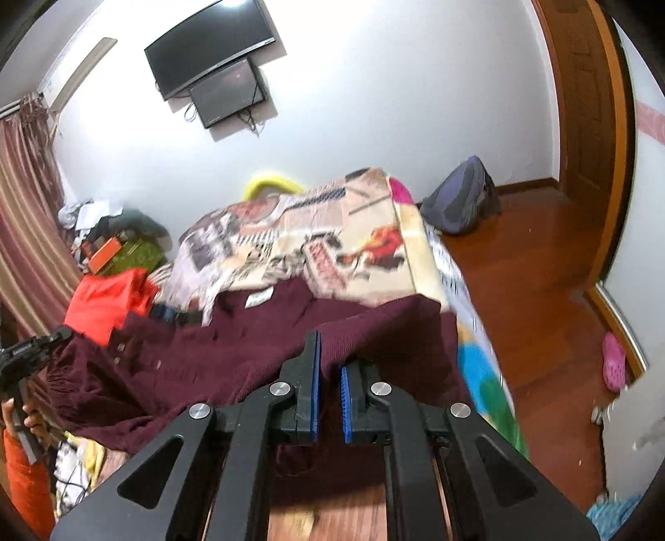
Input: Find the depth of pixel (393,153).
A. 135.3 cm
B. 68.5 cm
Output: A
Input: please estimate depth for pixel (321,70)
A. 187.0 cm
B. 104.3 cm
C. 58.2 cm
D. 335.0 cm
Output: B
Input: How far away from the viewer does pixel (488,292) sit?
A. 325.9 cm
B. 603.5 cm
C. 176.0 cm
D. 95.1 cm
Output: D
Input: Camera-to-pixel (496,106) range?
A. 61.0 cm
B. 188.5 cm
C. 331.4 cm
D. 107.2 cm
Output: D
